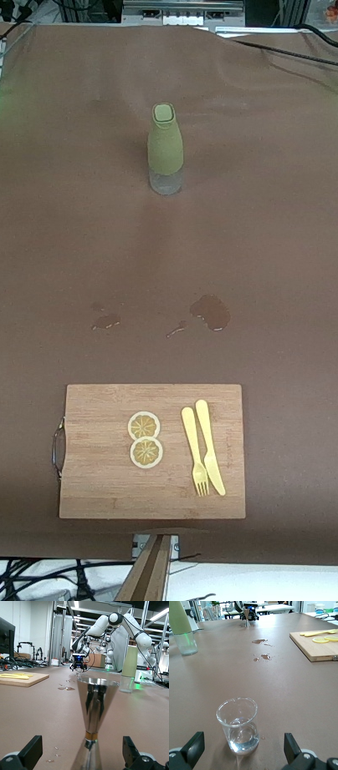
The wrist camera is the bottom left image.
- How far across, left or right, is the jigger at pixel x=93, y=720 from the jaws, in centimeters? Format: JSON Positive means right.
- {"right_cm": 1.2}
